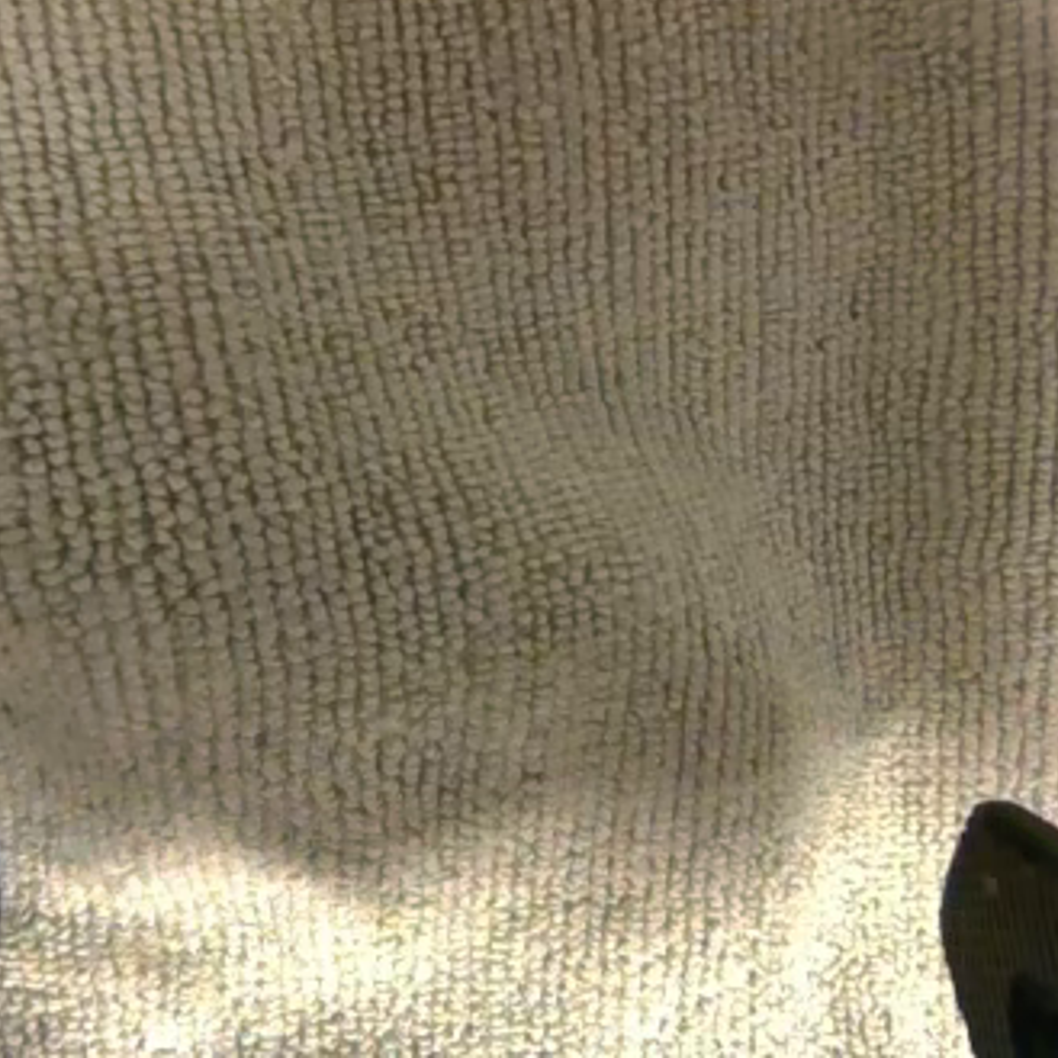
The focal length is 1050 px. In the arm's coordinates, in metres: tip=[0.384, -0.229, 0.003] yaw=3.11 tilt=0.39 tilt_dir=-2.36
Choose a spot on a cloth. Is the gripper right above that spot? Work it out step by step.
Cloth: at (490, 410)
Going straight down, the gripper lands at: (425, 810)
Gap right in the image ≈ 0.006 m
Gap up in the image ≈ 0.039 m
Image right, in the arm's axes = (cos(yaw), sin(yaw)) = (cos(3.11), sin(3.11)) = (-1.000, 0.032)
Image up, in the arm's axes = (-sin(yaw), cos(yaw)) = (-0.032, -1.000)
Move = gap right × image right + gap up × image up = 0.006 × (-1.000, 0.032) + 0.039 × (-0.032, -1.000) = (-0.007, -0.039) m
Goal = tip + move = (0.384, -0.229) + (-0.007, -0.039) = (0.377, -0.268) m
Distance to move = √((-0.007)² + (-0.039)²) = 0.040 m
Lined up (within 0.02 m)? 0.040 ≥ 0.02, so no
